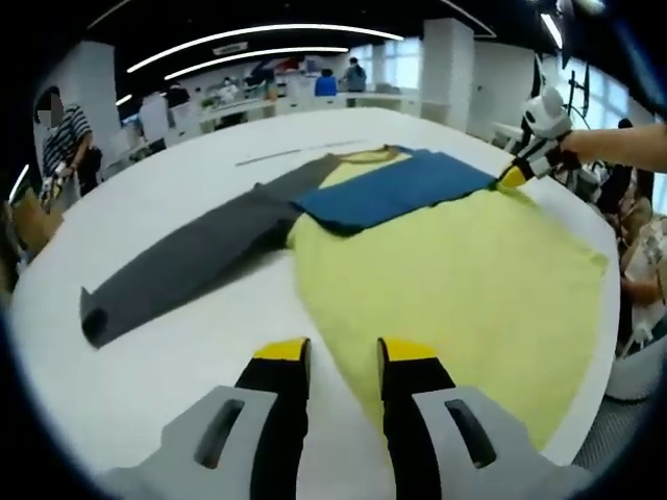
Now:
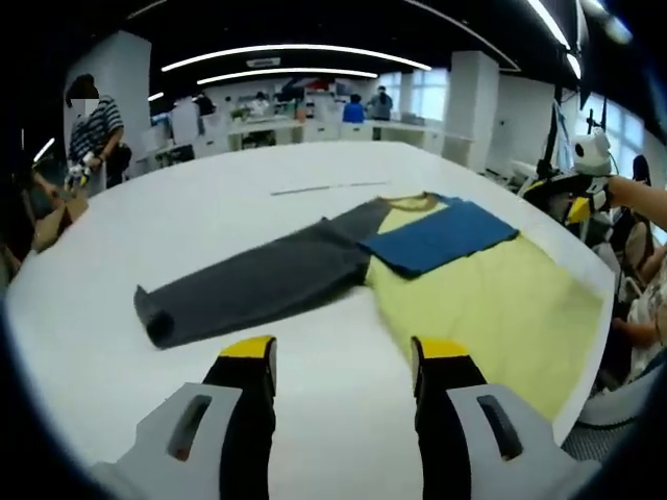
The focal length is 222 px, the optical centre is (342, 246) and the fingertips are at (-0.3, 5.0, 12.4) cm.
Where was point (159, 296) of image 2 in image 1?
[99, 294]
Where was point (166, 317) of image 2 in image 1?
[101, 314]
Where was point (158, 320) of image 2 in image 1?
[92, 319]
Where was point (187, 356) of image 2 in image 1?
[121, 355]
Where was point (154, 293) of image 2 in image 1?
[95, 292]
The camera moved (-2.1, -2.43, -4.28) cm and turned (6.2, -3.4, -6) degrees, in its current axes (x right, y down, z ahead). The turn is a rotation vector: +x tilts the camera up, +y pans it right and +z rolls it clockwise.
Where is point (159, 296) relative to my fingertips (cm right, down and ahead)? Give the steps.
Same point in image 1: (99, 294)
Lens distortion: too large to triangulate
Depth by eye ≈ 19.8 cm
Right of the camera ≈ -22.5 cm
Down from the camera ≈ 6.1 cm
From the fingertips = (right, down, depth) - fingertips = (-22.5, 6.1, 19.8) - (-0.3, 5.0, 12.4) = (-22.2, 1.1, 7.4) cm
Between the fingers? no
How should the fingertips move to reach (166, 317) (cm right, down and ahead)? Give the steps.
Same point in image 1: (101, 314)
Lens distortion: too large to triangulate
Depth by eye ≈ 17.5 cm
Right of the camera ≈ -19.2 cm
Down from the camera ≈ 7.7 cm
From the fingertips = (right, down, depth) - fingertips = (-19.2, 7.7, 17.5) - (-0.3, 5.0, 12.4) = (-18.9, 2.7, 5.1) cm
Between the fingers? no
